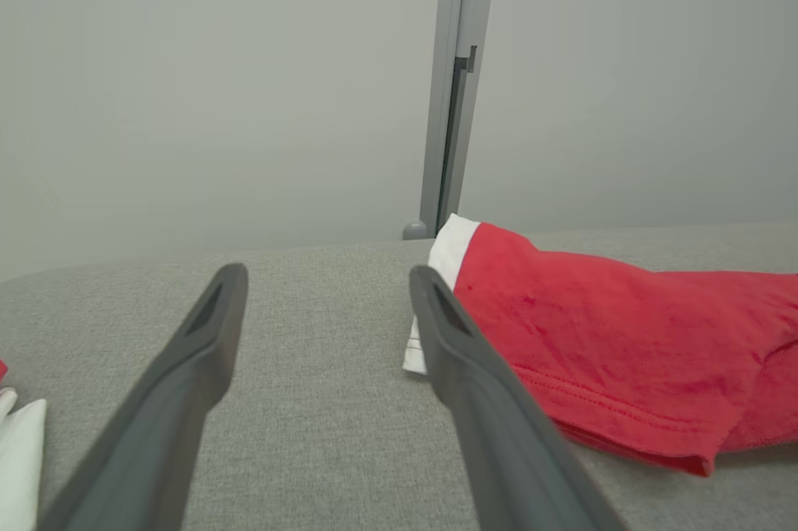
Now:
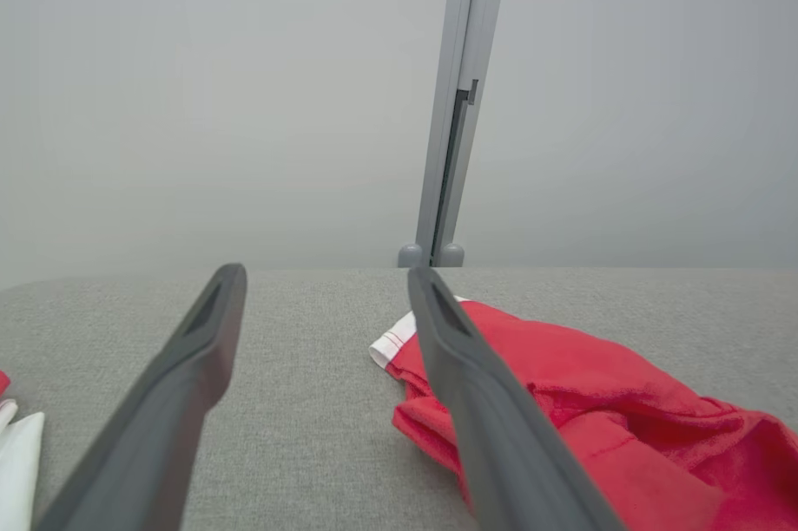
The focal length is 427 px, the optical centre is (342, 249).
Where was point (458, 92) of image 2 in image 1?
[457, 60]
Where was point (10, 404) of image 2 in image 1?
[9, 393]
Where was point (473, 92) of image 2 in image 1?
[472, 59]
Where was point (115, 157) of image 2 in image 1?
[105, 146]
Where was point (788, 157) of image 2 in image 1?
[793, 112]
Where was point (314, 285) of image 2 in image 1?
[322, 260]
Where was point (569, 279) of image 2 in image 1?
[585, 240]
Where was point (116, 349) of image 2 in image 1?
[119, 332]
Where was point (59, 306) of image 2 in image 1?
[56, 295]
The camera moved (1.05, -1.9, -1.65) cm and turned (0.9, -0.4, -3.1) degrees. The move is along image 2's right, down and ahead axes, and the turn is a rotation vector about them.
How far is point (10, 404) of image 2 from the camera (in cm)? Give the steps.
Same point in image 1: (9, 393)
Lens distortion: too large to triangulate
Depth by eye ≈ 24.6 cm
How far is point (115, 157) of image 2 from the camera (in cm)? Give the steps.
Same point in image 1: (105, 146)
Lens distortion: small
Corrected for the turn = (105, 146) rotated by (-0.9, 0.4, 3.1) degrees = (115, 141)
Shift in y = 141 − 157 = -16 px
Pixels from centre = 141 − 249 = -108 px
Depth = (focal length × move down − pixels from centre × move ahead) / shift = (427 × (-1.9) − (-108) × (-1.65)) / (-16) = (-811.3 − 178.2) / (-16) = -989.5 / (-16) = 61.8 cm
